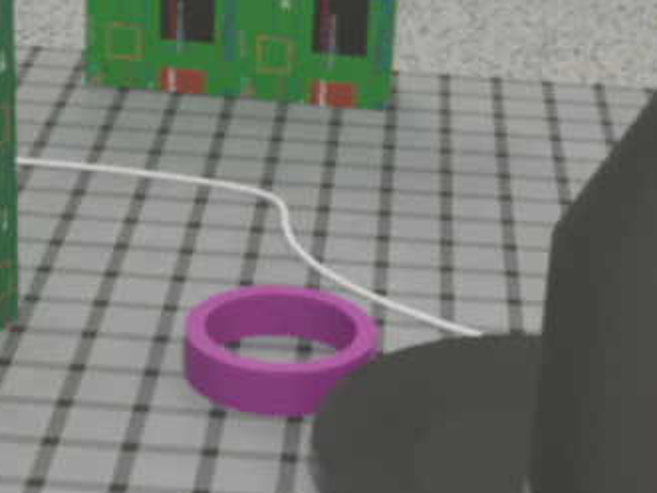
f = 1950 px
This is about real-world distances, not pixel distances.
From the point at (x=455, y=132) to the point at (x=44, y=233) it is 1.0 feet.
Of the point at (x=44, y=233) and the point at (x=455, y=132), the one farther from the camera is the point at (x=455, y=132).
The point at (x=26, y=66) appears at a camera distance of 4.5 feet.
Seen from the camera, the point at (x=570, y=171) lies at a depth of 4.1 feet.
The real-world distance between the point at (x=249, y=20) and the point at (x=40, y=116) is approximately 0.5 feet.
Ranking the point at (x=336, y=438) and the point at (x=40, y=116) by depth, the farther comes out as the point at (x=40, y=116).
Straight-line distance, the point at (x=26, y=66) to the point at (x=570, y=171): 1.3 feet.
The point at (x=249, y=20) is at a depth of 4.3 feet.
